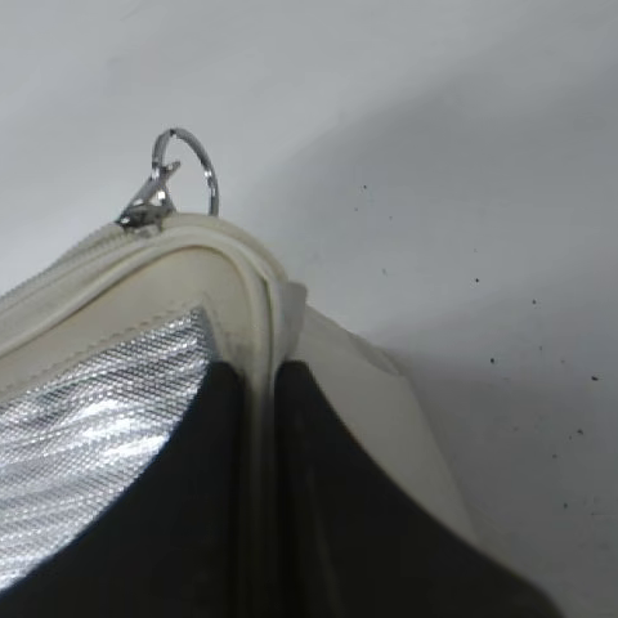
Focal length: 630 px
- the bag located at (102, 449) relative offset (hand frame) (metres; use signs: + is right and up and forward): (-0.034, -0.014, 0.010)
